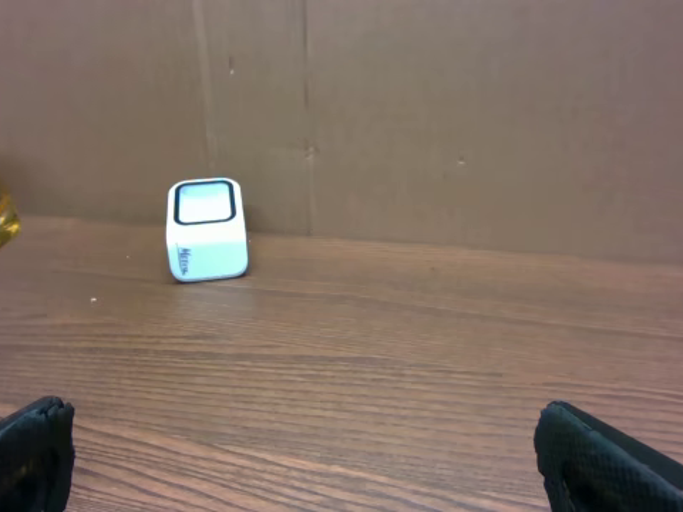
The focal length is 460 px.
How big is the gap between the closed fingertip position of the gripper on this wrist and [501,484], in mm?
253

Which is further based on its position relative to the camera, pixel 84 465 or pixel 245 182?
pixel 245 182

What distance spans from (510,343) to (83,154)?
64.6 cm

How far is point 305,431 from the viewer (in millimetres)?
332

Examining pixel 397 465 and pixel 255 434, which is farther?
pixel 255 434

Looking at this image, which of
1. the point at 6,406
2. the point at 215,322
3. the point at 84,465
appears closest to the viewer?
the point at 84,465

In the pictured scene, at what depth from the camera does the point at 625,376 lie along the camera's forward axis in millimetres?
392

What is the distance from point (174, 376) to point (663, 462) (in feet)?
1.217

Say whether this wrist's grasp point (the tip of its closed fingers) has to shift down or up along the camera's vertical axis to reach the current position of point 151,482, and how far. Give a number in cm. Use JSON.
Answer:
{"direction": "down", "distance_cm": 11.2}

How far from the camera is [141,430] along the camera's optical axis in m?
0.328

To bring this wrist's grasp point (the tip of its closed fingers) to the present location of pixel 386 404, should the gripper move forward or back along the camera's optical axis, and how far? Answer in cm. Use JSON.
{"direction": "forward", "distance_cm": 26.3}

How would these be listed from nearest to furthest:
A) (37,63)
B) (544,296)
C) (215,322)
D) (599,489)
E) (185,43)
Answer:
1. (599,489)
2. (215,322)
3. (544,296)
4. (185,43)
5. (37,63)

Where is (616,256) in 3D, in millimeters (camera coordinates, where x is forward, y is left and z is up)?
(588, -340, -1)

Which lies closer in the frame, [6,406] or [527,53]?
[6,406]

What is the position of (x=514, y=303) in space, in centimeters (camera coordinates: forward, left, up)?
(49.2, -18.0, -5.0)

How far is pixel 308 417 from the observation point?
345 millimetres

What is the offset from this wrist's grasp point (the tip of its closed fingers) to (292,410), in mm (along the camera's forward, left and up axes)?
(256, 32, -83)

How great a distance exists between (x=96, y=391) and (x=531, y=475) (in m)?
0.329

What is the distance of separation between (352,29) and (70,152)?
0.466m

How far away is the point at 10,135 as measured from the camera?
693 mm

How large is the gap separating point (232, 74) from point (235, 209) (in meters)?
0.183

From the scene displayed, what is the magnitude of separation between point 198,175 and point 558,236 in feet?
1.609

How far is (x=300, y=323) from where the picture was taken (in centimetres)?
45.7

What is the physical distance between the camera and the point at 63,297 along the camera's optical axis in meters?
0.495

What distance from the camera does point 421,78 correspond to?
0.545 metres

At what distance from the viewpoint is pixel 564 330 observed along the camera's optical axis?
1.478 ft

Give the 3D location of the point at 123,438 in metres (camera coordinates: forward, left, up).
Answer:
(0.321, 0.157, -0.131)
